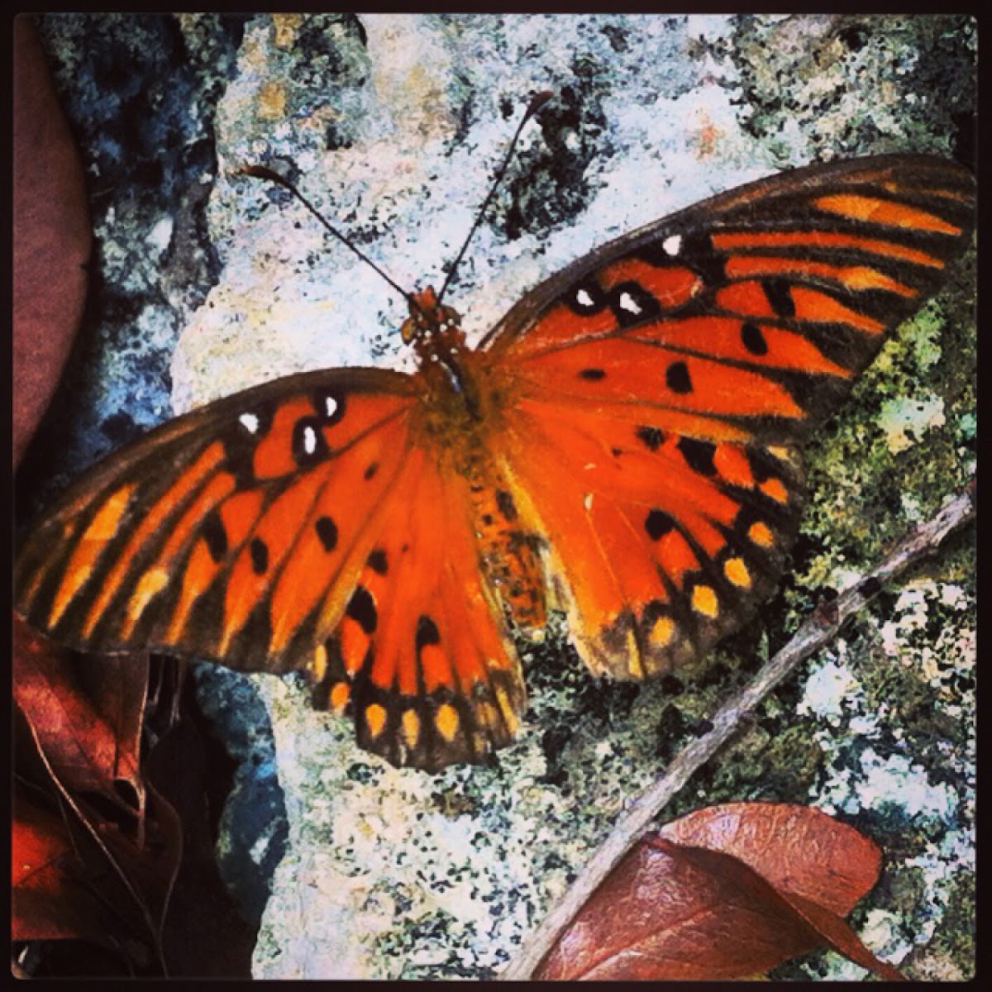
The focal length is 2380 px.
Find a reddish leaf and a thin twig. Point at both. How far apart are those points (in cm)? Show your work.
Reddish leaf: at (45, 237), depth ≈ 17.6 cm
Thin twig: at (729, 725), depth ≈ 17.4 cm
Gap in the image plane ≈ 6.2 cm
Depth gap = 17.6 - 17.4 = 0.2 cm
Total distance = √(gap in the image plane² + depth gap²) = √(6.2² + 0.2²) = 6.2 cm
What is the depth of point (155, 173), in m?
0.176
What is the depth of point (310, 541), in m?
0.166
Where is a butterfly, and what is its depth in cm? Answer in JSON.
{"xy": [515, 467], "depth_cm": 16.8}
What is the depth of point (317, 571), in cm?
16.6
